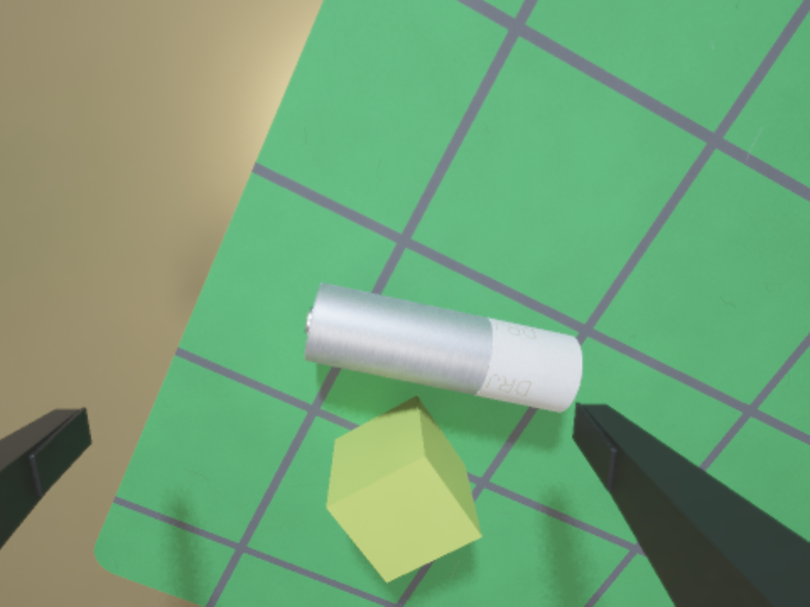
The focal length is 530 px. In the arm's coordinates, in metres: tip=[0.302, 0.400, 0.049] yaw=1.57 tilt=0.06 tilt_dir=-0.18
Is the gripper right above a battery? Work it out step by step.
Battery: pixel (442, 348)
Going straight down, the gripper lands at: (343, 349)
Gap right in the image: about 0.027 m
Gap up in the image: about 0.010 m
Image right, in the arm's axes = (cos(yaw), sin(yaw)) = (cos(1.57), sin(1.57)) = (0.001, 1.000)
Image up, in the arm's axes = (-sin(yaw), cos(yaw)) = (-1.000, 0.001)
Move = gap right * image right + gap up * image up = 0.027 * (0.001, 1.000) + 0.010 * (-1.000, 0.001) = (-0.010, 0.027) m
Target = tip + move = (0.302, 0.400) + (-0.010, 0.027) = (0.292, 0.427) m
Length of the move = sqrt((-0.010)^2 + 0.027^2) = 0.029 m
Lined up (within 0.02 m)? 0.029 >= 0.02, so no
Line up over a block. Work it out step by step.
Block: pixel (402, 491)
Going straight down, the gripper lands at: (343, 349)
Gap right in the image: about 0.016 m
Gap up in the image: about -0.025 m
Image right, in the arm's axes = (cos(yaw), sin(yaw)) = (cos(1.57), sin(1.57)) = (0.001, 1.000)
Image up, in the arm's axes = (-sin(yaw), cos(yaw)) = (-1.000, 0.001)
Move = gap right * image right + gap up * image up = 0.016 * (0.001, 1.000) + (-0.025) * (-1.000, 0.001) = (0.025, 0.016) m
Target = tip + move = (0.302, 0.400) + (0.025, 0.016) = (0.327, 0.416) m
Length of the move = sqrt(0.025^2 + 0.016^2) = 0.030 m
Lined up before the move (within 0.02 m)? 0.030 >= 0.02, so no
